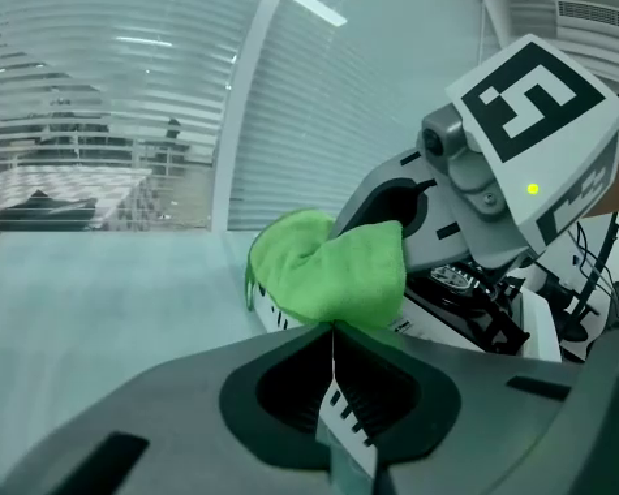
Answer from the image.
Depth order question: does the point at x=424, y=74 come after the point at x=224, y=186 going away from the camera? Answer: Yes
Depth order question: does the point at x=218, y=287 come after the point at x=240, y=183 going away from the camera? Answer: No
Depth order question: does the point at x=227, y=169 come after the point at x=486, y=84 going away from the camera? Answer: Yes
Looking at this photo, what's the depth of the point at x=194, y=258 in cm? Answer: 28.6 cm
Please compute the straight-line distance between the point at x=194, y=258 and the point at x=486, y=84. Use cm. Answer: 36.6 cm
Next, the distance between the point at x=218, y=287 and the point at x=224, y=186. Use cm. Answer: 20.5 cm
